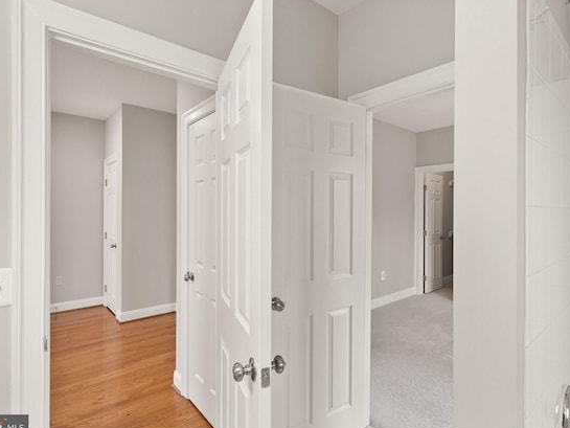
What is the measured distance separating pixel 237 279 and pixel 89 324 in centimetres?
366

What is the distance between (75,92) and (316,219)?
3453 mm

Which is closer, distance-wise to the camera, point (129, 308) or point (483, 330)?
point (483, 330)

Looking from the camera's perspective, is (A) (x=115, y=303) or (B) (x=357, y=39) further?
(A) (x=115, y=303)

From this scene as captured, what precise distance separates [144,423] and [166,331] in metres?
1.69

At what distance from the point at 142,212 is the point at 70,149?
142 cm

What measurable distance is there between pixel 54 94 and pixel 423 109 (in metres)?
4.39

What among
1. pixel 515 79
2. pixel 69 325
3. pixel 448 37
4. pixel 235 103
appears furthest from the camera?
pixel 69 325

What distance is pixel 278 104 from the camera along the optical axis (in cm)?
164

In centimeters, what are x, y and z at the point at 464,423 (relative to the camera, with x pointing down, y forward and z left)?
(54, 83, -47)

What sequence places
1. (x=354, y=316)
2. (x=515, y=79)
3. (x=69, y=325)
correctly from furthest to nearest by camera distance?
(x=69, y=325) > (x=354, y=316) > (x=515, y=79)

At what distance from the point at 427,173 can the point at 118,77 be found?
4539 millimetres

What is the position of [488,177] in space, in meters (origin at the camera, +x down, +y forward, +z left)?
(-0.09, 0.79, -0.50)

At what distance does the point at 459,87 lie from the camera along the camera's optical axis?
85 cm

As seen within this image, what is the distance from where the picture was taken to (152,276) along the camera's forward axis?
432cm

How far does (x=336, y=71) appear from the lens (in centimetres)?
217

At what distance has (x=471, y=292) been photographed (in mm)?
823

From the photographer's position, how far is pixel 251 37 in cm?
103

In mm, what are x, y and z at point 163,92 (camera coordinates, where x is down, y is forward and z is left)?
(-1371, 3688, 1367)

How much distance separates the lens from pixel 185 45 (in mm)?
1500

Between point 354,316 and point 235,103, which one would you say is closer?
point 235,103

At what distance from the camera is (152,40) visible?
140 cm

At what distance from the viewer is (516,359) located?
0.75 meters
